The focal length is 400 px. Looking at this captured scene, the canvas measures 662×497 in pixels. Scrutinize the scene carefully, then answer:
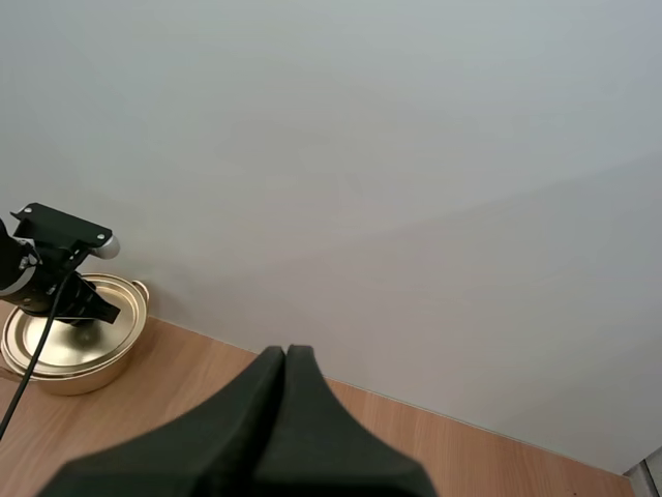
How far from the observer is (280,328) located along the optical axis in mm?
614

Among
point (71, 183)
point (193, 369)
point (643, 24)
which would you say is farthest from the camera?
point (193, 369)

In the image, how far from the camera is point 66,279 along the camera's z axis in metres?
0.442

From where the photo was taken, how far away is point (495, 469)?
0.574m

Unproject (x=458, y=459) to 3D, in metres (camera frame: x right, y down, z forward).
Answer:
(0.182, 0.300, 0.577)

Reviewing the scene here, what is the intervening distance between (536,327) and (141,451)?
0.516 m

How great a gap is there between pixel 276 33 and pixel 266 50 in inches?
0.74

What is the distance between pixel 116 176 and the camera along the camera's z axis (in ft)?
1.717

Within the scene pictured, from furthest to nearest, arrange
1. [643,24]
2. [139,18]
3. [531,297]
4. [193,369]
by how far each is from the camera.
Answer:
[193,369] → [531,297] → [139,18] → [643,24]

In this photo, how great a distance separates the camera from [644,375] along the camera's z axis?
486 millimetres

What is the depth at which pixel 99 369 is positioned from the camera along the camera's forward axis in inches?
20.26

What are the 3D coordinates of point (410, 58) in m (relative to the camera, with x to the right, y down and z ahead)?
(0.068, -0.173, 0.355)

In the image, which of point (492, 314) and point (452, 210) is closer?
point (452, 210)

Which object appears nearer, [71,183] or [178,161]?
[178,161]

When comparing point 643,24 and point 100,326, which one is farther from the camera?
point 100,326

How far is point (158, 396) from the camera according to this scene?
572 millimetres

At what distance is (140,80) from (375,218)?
0.987 ft

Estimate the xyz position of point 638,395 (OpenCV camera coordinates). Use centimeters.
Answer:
(38.8, 18.1, 50.5)

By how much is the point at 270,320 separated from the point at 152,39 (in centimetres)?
39.0

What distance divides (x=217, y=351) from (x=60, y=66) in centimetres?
43.9

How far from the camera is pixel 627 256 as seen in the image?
0.407 meters

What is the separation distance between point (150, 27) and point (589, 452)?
2.615 ft

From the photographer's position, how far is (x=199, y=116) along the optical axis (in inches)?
17.39
